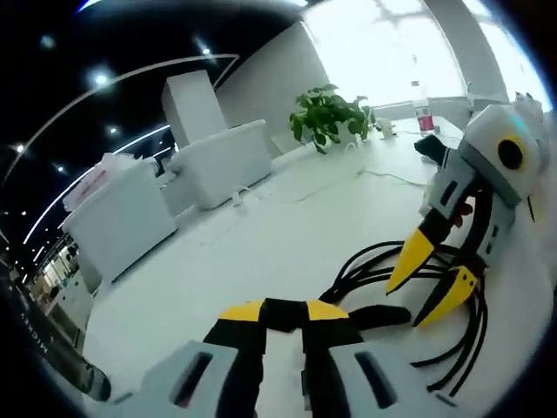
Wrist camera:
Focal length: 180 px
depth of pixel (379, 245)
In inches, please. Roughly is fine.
8in

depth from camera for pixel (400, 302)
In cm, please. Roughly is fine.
12cm

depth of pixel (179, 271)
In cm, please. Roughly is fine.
32cm

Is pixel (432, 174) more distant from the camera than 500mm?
No

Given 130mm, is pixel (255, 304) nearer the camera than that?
Yes

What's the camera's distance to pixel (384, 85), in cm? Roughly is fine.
160cm

